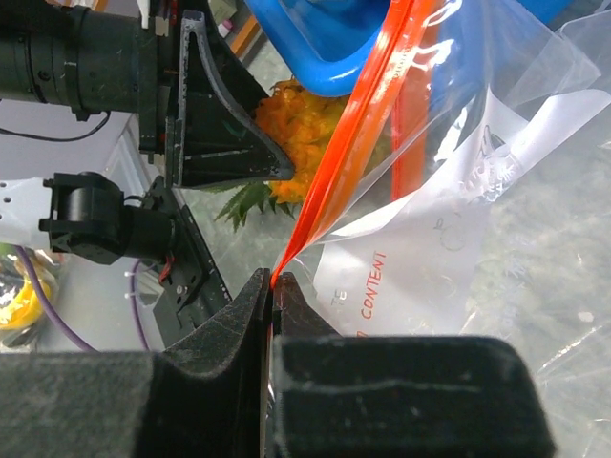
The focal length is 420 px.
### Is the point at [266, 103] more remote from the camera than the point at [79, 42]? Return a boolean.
true

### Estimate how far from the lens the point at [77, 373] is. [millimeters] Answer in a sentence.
From the lens, the point at [77, 373] is about 33 mm away.

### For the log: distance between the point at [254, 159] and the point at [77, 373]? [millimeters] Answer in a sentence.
distance from the point at [254, 159] to the point at [77, 373] is roughly 236 mm

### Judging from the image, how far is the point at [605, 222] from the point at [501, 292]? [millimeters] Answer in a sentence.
Measured point to point, the point at [605, 222] and the point at [501, 292] are 67 mm apart.

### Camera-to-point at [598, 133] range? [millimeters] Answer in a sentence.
From where the picture was taken, the point at [598, 133] is about 239 mm away.

